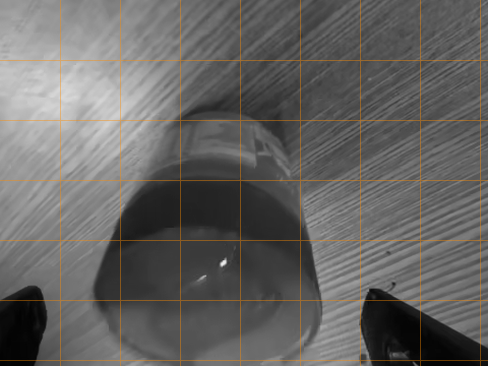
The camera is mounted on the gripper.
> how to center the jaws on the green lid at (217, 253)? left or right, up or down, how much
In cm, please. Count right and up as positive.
[0.4, 2.1]
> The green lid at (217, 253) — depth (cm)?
8.2
